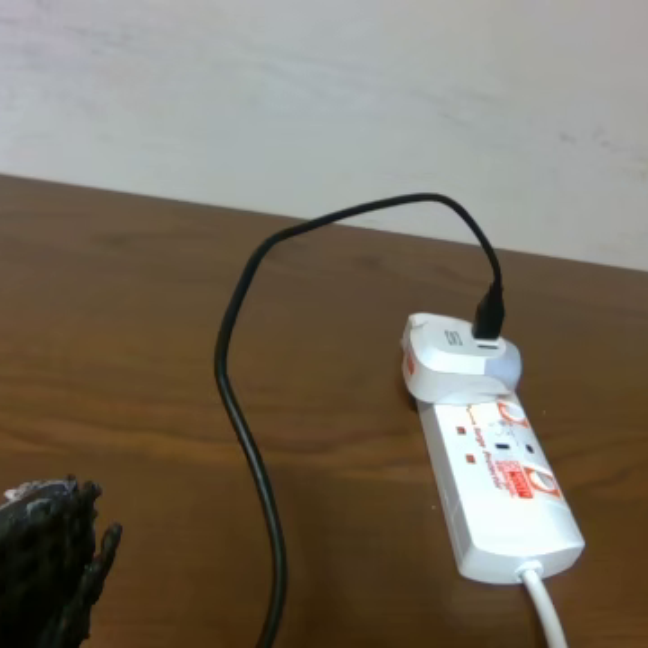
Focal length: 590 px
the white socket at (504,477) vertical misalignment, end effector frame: 130 mm down
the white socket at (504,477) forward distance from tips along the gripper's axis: 173 mm
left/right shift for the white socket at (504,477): 67 mm right
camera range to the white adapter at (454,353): 343 mm
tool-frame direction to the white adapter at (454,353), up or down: down
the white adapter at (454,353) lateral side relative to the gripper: right
